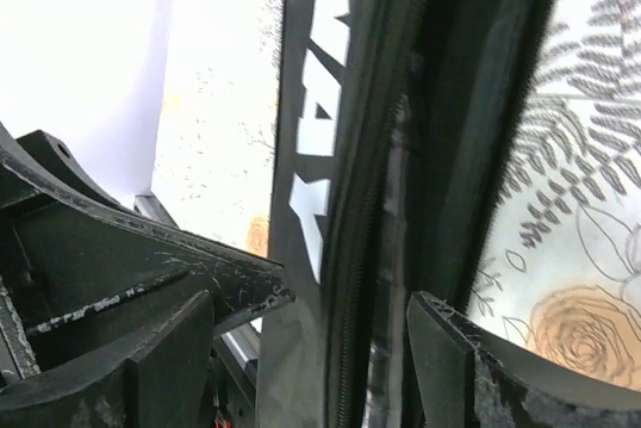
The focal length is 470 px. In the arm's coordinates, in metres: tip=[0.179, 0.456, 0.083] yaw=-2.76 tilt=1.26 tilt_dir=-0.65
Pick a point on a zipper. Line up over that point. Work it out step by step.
Zipper: at (381, 64)
Spot straight below the gripper: (449, 301)
Offset right in the picture ≈ 0.008 m, ignoring height (the point only appears left of the landing spot because of the viewpoint)
Offset up in the picture ≈ 0.083 m
Picture right, in the arm's axes = (cos(yaw), sin(yaw)) = (cos(-2.76), sin(-2.76)) = (-0.928, -0.372)
Picture up, in the arm's axes = (-sin(yaw), cos(yaw)) = (0.372, -0.928)
Move = offset right * picture right + offset up * picture up = 0.008 * (-0.928, -0.372) + 0.083 * (0.372, -0.928) = (0.023, -0.080) m
Target = tip + move = (0.179, 0.456) + (0.023, -0.080) = (0.202, 0.376) m
Length of the move = sqrt(0.023^2 + (-0.080)^2) = 0.083 m
Lined up to begin with (within 0.02 m)? 0.083 >= 0.02, so no
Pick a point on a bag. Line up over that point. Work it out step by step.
Bag: at (410, 49)
Spot straight below the gripper: (449, 301)
Offset right in the picture ≈ 0.014 m, ignoring height (the point only appears left of the landing spot because of the viewpoint)
Offset up in the picture ≈ 0.088 m
Picture right, in the arm's axes = (cos(yaw), sin(yaw)) = (cos(-2.76), sin(-2.76)) = (-0.928, -0.372)
Picture up, in the arm's axes = (-sin(yaw), cos(yaw)) = (0.372, -0.928)
Move = offset right * picture right + offset up * picture up = 0.014 * (-0.928, -0.372) + 0.088 * (0.372, -0.928) = (0.020, -0.087) m
Target = tip + move = (0.179, 0.456) + (0.020, -0.087) = (0.199, 0.369) m
Length of the move = sqrt(0.020^2 + (-0.087)^2) = 0.089 m
Lined up to begin with (within 0.02 m)? 0.089 >= 0.02, so no
